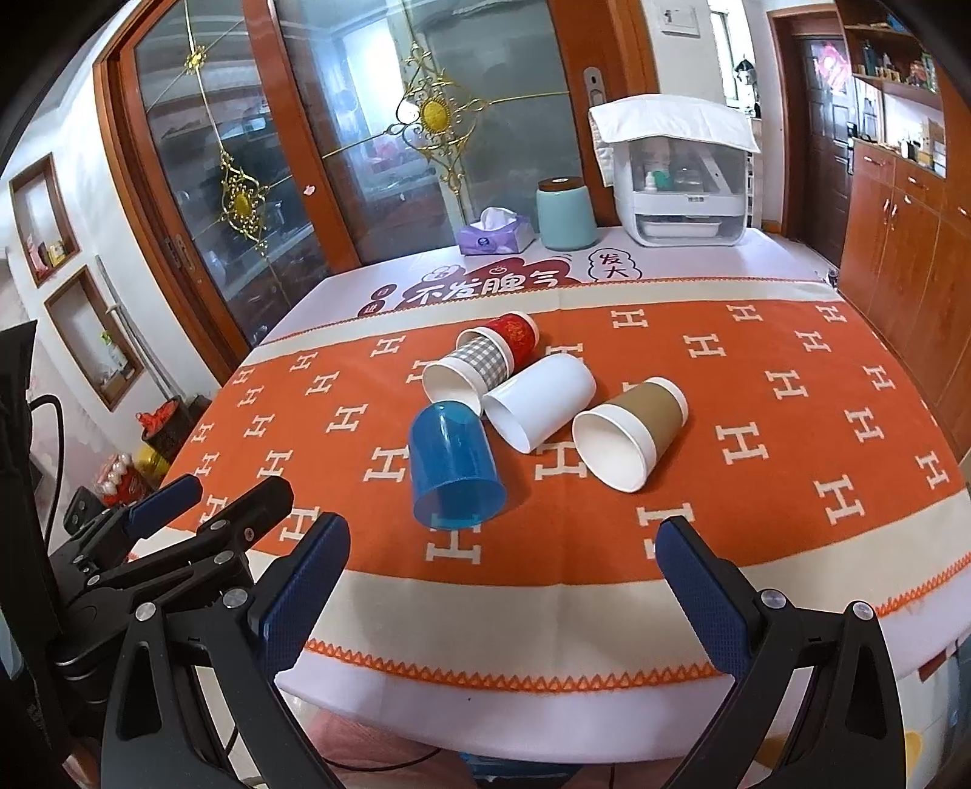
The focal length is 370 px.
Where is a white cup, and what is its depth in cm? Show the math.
Pixel: (539, 400)
Endpoints: (496, 430), (589, 370)
Size in pixels = sqrt((589 - 496)^2 + (430 - 370)^2) = 111 px
Physical size: about 10.2 cm
Distance from the camera = focal length * physical size / size in pixels = 370 * 10.2 / 111 = 34.0 cm
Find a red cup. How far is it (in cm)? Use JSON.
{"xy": [512, 331], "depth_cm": 38.8}
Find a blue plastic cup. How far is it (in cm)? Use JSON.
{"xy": [451, 463], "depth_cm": 26.9}
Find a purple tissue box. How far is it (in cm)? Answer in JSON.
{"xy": [496, 233], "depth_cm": 67.1}
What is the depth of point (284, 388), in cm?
52.1
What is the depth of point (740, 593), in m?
0.07
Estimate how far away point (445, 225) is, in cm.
81.5
